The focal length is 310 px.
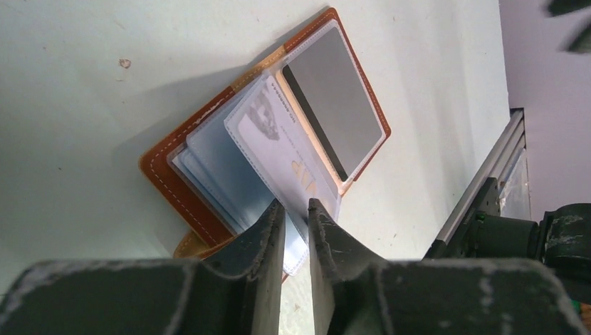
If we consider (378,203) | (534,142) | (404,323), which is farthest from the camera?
(534,142)

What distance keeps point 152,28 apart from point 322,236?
111 mm

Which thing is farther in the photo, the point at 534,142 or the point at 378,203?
the point at 534,142

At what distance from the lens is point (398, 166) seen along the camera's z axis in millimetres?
267

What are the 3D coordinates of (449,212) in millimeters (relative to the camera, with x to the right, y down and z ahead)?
(177, 51, 347)

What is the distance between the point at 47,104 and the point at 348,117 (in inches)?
6.13

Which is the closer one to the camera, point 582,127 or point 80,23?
point 80,23

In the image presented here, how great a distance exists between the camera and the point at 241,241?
91 millimetres

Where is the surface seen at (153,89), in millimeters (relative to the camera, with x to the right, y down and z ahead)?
(-60, -33, 130)

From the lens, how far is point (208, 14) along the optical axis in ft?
0.47

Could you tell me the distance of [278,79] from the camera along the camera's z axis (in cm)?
16.6

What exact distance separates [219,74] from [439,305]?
14.3cm

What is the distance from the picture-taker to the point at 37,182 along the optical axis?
0.11m

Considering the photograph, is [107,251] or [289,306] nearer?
[107,251]

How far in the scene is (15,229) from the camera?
0.10 metres

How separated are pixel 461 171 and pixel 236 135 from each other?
0.34m

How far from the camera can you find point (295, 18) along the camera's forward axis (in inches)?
7.12

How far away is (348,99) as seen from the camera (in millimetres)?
202

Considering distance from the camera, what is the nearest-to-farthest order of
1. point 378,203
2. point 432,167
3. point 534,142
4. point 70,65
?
point 70,65, point 378,203, point 432,167, point 534,142

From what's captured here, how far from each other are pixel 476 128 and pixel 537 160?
11.42 inches

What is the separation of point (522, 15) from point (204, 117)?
1.872ft

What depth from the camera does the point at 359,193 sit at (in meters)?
0.23

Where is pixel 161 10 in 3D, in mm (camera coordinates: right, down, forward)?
(-57, -67, 131)
